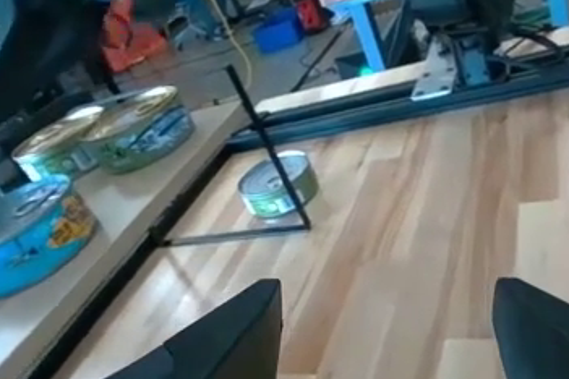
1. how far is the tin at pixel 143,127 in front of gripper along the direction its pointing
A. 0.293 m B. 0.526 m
A.
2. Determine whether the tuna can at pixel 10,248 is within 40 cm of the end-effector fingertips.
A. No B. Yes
B.
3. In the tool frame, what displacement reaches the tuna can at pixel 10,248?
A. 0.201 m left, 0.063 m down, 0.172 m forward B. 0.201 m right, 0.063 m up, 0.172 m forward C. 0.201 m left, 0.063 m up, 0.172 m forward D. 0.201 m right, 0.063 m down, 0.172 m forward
A.
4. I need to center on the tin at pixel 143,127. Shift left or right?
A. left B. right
A.
